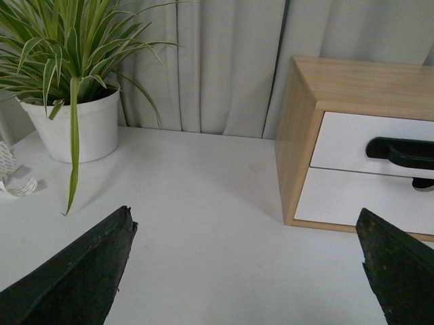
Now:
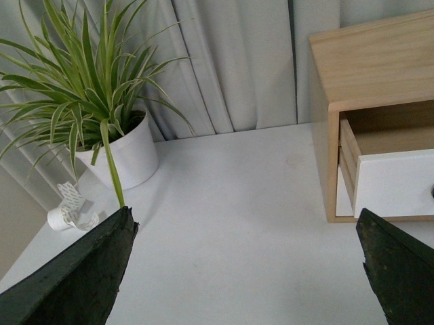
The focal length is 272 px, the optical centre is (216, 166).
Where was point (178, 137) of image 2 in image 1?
[141, 126]
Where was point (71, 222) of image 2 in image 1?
[2, 185]
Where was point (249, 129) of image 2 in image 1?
[216, 134]
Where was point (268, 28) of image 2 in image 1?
[259, 39]
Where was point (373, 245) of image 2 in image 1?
on the gripper
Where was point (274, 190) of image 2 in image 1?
[236, 190]
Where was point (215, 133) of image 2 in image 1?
[182, 130]
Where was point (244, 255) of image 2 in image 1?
[200, 244]
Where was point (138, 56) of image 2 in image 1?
[126, 28]
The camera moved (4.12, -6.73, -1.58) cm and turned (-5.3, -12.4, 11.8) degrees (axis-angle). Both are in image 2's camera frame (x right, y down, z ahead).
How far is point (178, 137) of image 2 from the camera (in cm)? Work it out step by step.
In image 1: (141, 126)
Lens distortion: small
With the camera's turn undone = (141, 126) rotated by (5.3, 12.4, -11.8) degrees = (192, 112)
Disparity in y = 112 − 137 = -25 px
Pixels from centre = 112 − 166 = -54 px
Depth = (focal length × move down − pixels from centre × move ahead) ÷ disparity = (272 × (-6.73) − (-54) × (-1.58)) ÷ (-25) = (-1830.56 − 85.32) ÷ (-25) = -1915.88 ÷ (-25) = 76.6 cm
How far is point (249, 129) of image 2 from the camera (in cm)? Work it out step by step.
In image 1: (216, 134)
Lens distortion: small
With the camera's turn undone = (216, 134) rotated by (5.3, 12.4, -11.8) degrees = (266, 102)
Disparity in y = 102 − 129 = -27 px
Pixels from centre = 102 − 166 = -64 px
Depth = (focal length × move down − pixels from centre × move ahead) ÷ disparity = (272 × (-6.73) − (-64) × (-1.58)) ÷ (-27) = (-1830.56 − 101.12) ÷ (-27) = -1931.68 ÷ (-27) = 71.5 cm
